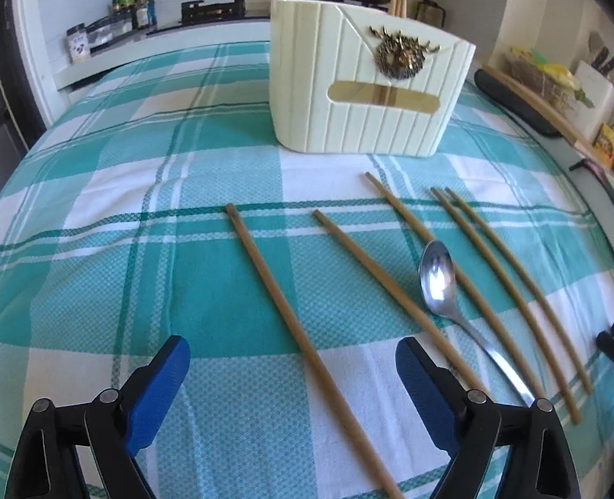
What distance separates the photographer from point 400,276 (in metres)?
0.155

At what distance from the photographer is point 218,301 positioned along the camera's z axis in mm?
135

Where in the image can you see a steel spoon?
[439, 276]

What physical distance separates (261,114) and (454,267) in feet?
0.748

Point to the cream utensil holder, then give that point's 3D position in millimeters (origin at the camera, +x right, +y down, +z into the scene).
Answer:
[363,79], at (42, -122, 165)

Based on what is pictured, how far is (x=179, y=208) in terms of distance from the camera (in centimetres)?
17.0

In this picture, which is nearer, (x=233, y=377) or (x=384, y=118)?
(x=233, y=377)

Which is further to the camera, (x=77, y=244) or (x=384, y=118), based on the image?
(x=384, y=118)

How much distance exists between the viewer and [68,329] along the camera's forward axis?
11.0 centimetres

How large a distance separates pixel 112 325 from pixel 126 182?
12.3cm

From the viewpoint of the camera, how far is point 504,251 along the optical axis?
0.577 ft

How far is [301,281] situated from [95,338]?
0.406 feet

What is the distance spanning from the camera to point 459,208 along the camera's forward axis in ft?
0.654

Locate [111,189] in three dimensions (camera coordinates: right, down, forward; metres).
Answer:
(-0.159, -0.052, 0.177)

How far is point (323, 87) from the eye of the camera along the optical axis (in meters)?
0.169

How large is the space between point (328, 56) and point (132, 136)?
0.210 metres

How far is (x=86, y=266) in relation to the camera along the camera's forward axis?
13.4cm

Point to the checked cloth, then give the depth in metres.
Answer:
(117,259), 0.141 metres

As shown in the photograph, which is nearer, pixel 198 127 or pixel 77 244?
pixel 77 244

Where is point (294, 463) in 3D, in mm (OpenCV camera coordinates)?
(-4, 94, 92)
